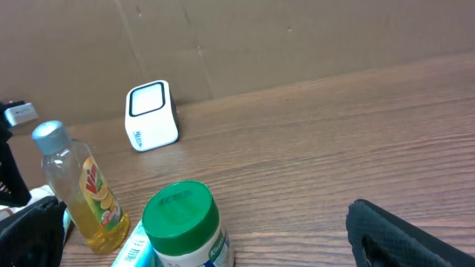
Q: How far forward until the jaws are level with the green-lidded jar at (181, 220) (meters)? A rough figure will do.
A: around 0.10 m
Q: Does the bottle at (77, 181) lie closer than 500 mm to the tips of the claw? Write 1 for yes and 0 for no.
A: 1
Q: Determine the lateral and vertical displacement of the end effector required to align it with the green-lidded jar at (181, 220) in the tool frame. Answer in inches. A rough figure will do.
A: left: 1 in, down: 4 in
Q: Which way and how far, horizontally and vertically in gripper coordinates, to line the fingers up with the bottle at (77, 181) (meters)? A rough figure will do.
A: left: 0.15 m, down: 0.13 m
